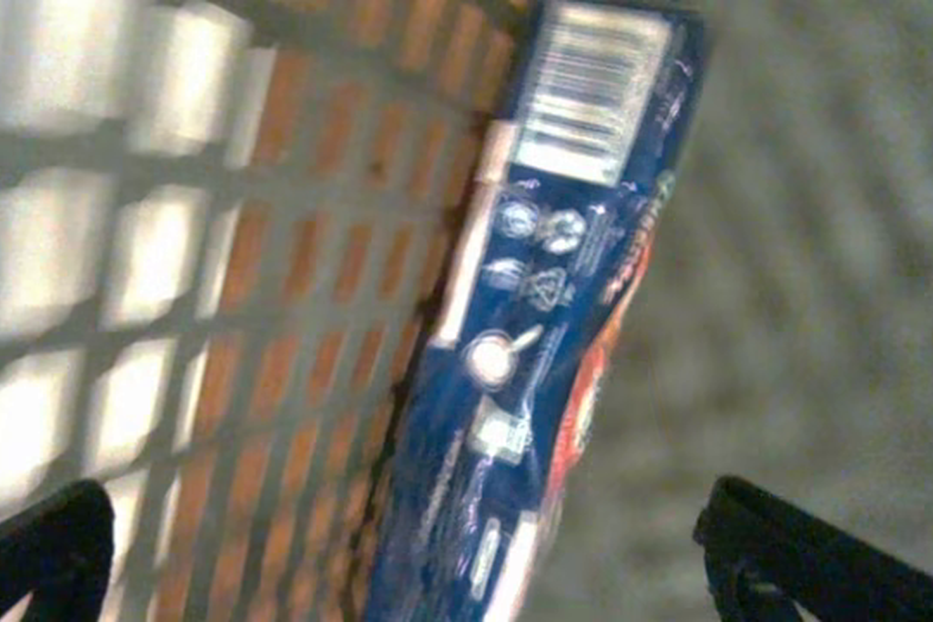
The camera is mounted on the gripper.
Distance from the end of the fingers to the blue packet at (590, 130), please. About 0.113 m
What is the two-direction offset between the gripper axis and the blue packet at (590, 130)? 0.045 m right and 0.049 m up
